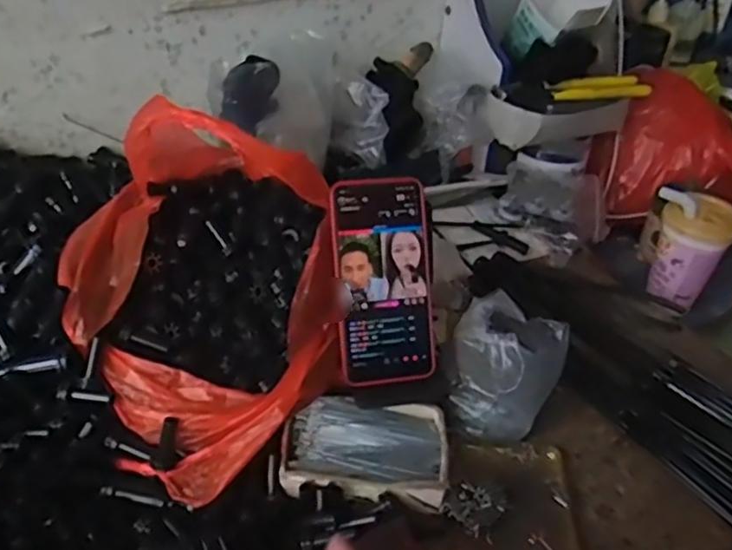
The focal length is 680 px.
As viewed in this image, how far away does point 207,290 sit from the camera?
22.33 inches

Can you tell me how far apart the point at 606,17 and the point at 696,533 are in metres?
0.66

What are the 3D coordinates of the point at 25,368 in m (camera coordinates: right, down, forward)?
(-0.246, 0.067, 0.488)

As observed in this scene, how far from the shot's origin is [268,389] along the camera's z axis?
0.52m

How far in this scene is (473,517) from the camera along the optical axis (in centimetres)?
50.7

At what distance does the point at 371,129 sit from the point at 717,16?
73.9cm

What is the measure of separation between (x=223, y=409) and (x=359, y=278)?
0.479 feet

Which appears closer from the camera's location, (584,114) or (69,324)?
(69,324)

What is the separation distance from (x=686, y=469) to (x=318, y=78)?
1.734 feet

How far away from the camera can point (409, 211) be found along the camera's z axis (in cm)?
54.8

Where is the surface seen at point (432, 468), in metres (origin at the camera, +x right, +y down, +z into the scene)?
(0.052, 0.150, 0.527)

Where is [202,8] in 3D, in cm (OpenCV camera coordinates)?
(-18.1, -29.5, 74.8)

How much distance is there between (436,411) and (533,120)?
1.345ft

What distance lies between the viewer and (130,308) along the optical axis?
53.8cm

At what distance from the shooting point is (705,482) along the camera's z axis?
540mm

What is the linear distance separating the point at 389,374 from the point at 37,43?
0.49 m

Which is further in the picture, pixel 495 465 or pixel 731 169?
pixel 731 169

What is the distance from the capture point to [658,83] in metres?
0.95

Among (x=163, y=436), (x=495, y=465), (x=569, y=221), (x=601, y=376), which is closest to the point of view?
(x=163, y=436)

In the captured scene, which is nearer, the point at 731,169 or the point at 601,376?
the point at 601,376

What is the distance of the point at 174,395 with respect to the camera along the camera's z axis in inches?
19.42

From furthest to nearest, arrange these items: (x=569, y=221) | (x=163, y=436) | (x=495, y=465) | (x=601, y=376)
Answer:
1. (x=569, y=221)
2. (x=601, y=376)
3. (x=495, y=465)
4. (x=163, y=436)

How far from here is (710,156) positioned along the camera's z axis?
90.4cm
